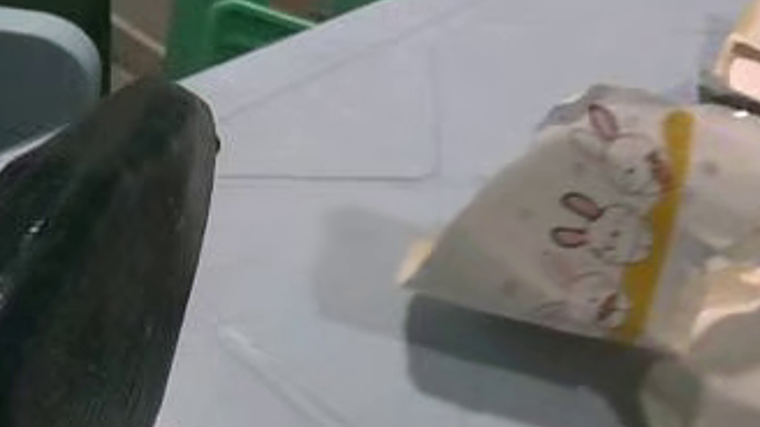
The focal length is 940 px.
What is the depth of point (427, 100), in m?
0.36
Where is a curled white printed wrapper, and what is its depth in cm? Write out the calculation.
Location: (592, 237)
Endpoints: (585, 332), (643, 91)
Size in pixels = sqrt((643 - 585)**2 + (332 - 91)**2) = 248 px
True size ~ 6.2 cm
Distance = focal length * true size / size in pixels = 940 * 6.2 / 248 = 23.5 cm
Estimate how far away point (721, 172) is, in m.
0.23
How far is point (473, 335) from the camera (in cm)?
26.3
